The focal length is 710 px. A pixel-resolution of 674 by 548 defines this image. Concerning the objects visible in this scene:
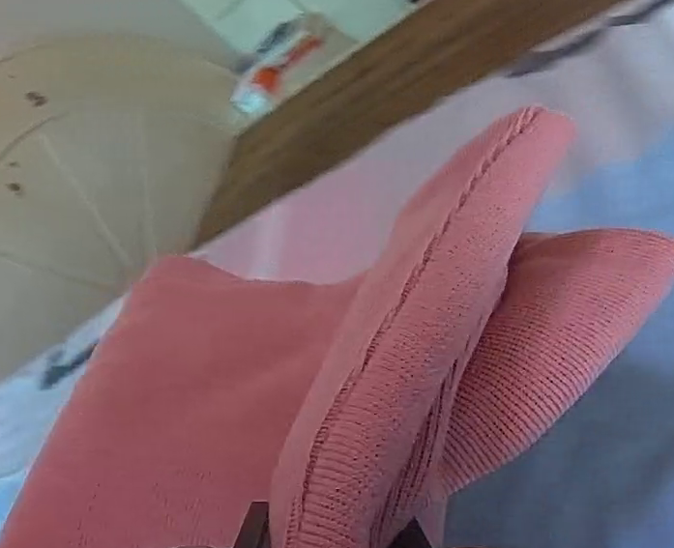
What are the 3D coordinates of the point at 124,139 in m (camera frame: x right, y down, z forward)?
(-0.575, -0.373, 1.879)

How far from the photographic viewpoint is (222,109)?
2312 millimetres

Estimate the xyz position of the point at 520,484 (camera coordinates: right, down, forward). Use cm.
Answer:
(6.6, 7.4, 24.2)

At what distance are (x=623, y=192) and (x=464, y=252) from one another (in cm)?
21.1

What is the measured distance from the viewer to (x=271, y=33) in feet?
8.235

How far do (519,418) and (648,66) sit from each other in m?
0.288

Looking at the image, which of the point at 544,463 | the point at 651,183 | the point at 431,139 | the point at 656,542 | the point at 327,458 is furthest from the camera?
the point at 431,139

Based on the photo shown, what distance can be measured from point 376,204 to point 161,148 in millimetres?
1644

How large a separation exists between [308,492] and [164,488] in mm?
72

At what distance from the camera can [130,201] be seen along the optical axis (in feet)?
5.881

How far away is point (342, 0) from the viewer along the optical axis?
2.396 meters

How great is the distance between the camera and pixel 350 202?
492 millimetres

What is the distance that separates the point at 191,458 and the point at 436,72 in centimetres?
150.1

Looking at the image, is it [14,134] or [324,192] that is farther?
[14,134]

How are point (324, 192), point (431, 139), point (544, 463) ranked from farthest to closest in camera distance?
point (324, 192), point (431, 139), point (544, 463)

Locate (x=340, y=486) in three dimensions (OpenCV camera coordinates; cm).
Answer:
(0.1, 3.2, 10.5)

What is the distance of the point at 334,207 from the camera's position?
503 mm

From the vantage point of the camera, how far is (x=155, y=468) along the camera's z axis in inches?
6.61

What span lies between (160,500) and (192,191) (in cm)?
190.3

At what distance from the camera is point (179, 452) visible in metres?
0.171

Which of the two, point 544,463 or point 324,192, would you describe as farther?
point 324,192

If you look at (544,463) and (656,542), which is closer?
(656,542)

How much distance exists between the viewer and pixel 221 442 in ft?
0.558
